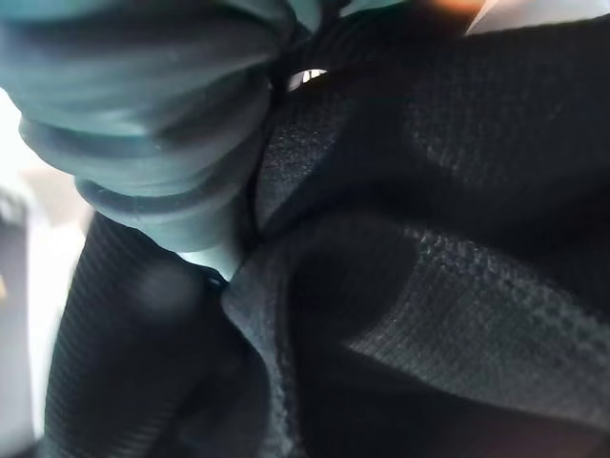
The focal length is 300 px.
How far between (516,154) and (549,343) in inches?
1.54

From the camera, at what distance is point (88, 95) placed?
0.051 m

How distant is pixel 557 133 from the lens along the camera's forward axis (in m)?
0.064

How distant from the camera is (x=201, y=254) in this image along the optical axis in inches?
2.93

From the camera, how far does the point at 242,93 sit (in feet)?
0.204

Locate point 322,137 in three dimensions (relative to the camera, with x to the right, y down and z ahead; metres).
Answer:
(0.007, -0.023, 0.065)

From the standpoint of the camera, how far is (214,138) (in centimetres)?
6.2

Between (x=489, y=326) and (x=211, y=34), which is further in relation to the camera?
(x=489, y=326)

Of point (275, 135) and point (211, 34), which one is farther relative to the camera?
point (275, 135)

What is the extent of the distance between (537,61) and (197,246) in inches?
3.23

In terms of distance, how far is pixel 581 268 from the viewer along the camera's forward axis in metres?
0.063

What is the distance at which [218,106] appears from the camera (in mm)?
60

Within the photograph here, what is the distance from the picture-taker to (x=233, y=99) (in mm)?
61

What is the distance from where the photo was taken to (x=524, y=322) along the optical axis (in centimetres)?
6.2

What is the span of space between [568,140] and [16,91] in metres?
0.108

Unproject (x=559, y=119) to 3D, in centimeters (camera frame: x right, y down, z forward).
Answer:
(5.5, -2.6, 6.1)

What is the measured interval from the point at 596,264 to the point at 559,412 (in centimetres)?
3.2

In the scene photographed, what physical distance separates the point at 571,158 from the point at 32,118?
4.27 inches

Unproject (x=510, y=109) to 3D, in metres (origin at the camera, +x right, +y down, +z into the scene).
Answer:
(0.045, -0.028, 0.063)

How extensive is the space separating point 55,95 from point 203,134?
2.5cm
